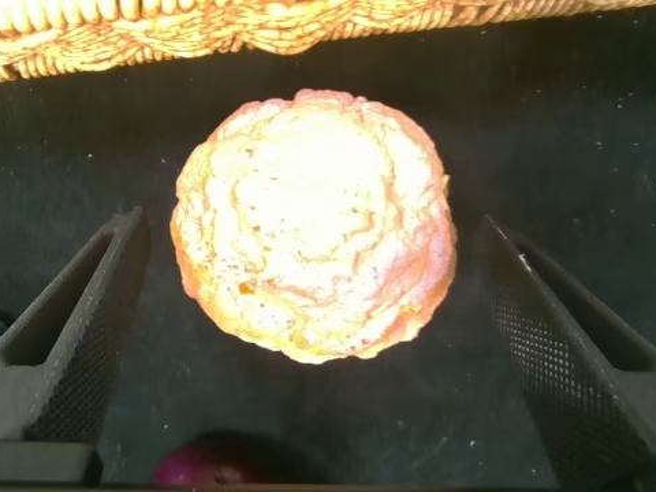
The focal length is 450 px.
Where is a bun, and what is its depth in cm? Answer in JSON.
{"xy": [312, 223], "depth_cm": 9.2}
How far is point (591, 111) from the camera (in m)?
0.14
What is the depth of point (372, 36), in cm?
12.9
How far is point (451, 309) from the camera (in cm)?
15.2
